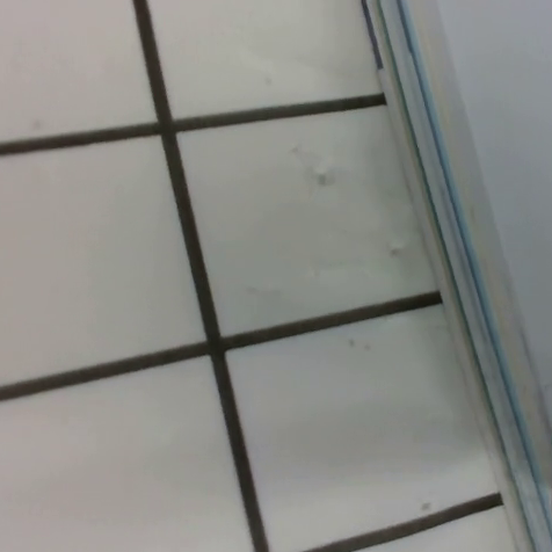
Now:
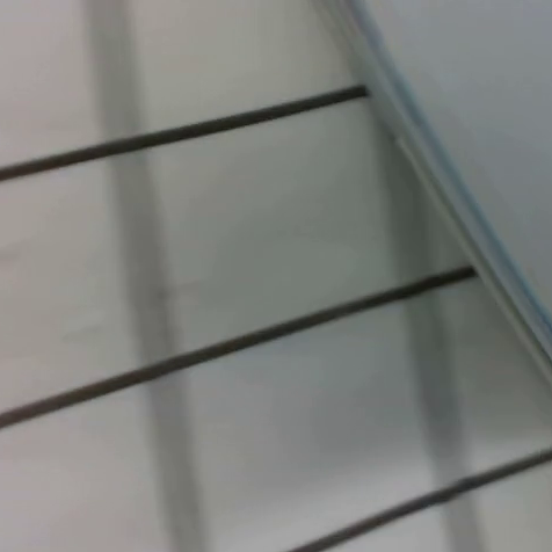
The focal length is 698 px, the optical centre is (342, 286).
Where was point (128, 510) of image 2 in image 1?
[344, 432]
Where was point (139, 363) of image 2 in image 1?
[363, 302]
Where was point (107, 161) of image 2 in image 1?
[349, 117]
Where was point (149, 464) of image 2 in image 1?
[364, 393]
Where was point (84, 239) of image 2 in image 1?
[324, 185]
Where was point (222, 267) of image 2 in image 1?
[438, 223]
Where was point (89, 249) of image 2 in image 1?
[328, 195]
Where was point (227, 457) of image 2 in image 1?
[431, 395]
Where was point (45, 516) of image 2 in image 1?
[275, 429]
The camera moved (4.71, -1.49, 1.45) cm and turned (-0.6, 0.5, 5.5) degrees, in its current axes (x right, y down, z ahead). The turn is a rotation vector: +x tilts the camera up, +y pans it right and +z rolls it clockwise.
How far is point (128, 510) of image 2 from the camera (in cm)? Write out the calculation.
Same point in image 1: (344, 432)
Lens distortion: small
Without the rotation = (344, 432) rotated by (0.6, -0.5, -5.5) degrees = (352, 424)
Parallax in x = 352 - 128 = 224 px
Pixels from centre = 352 - 342 = 10 px
Depth = (focal length * move right - pixels from centre * move ahead) / parallax = (698 * 4.71 - 10 * 1.45) / 224 = (3287.58 - 14.5) / 224 = 3273.08 / 224 = 14.6 cm
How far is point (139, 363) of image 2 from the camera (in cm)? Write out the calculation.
Same point in image 1: (363, 302)
Lens distortion: small
Without the rotation = (363, 302) rotated by (0.6, -0.5, -5.5) degrees = (358, 293)
Parallax in x = 358 - 139 = 219 px
Pixels from centre = 358 - 342 = 16 px
Depth = (focal length * move right - pixels from centre * move ahead) / parallax = (698 * 4.71 - 16 * 1.45) / 219 = (3287.58 - 23.2) / 219 = 3264.38 / 219 = 14.9 cm
